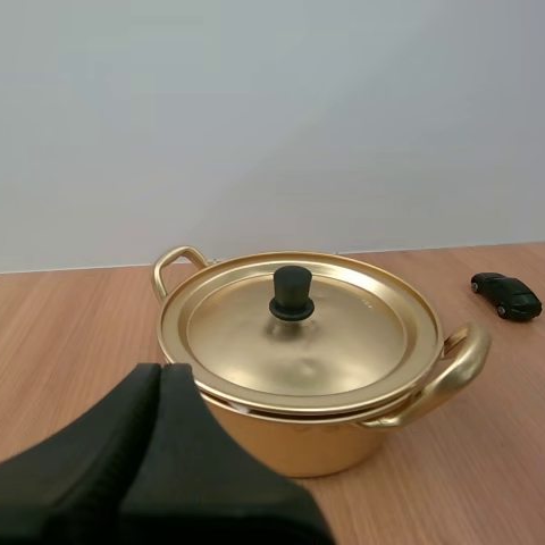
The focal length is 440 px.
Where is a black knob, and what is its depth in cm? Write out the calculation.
Location: (292, 293)
Edges: (291, 266), (291, 320)
Size in pixels = 320 - 266 = 54 px
True size ≈ 3.2 cm
Depth = focal length · true size / size in pixels = 440 · 3.2 / 54 = 26.1 cm
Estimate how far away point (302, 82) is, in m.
0.41
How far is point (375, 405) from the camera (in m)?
0.21
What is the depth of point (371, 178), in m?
0.46
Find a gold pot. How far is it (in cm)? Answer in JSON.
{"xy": [316, 436], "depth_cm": 22.0}
